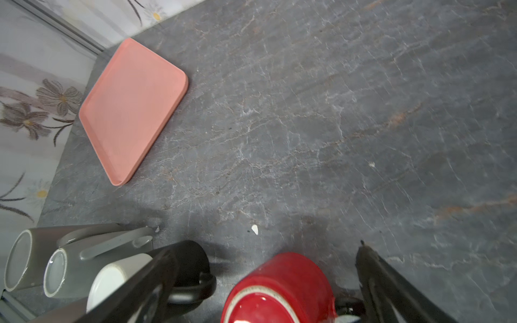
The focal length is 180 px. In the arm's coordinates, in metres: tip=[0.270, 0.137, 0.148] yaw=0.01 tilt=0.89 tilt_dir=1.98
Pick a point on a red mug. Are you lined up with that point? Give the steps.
Red mug: at (284, 292)
Where the gripper would land, going straight down: (315, 239)
Offset right in the image ≈ -0.009 m
Offset up in the image ≈ -0.029 m
Image right, in the arm's axes = (cos(yaw), sin(yaw)) = (cos(0.01), sin(0.01)) = (1.000, 0.010)
Image up, in the arm's axes = (-sin(yaw), cos(yaw)) = (-0.010, 1.000)
Move = offset right × image right + offset up × image up = -0.009 × (1.000, 0.010) + (-0.029) × (-0.010, 1.000) = (-0.009, -0.029) m
Goal = tip + move = (0.270, 0.137) + (-0.009, -0.029) = (0.261, 0.108) m
Length of the move = √((-0.009)² + (-0.029)²) = 0.030 m
Lined up (within 0.02 m)? 0.030 ≥ 0.02, so no
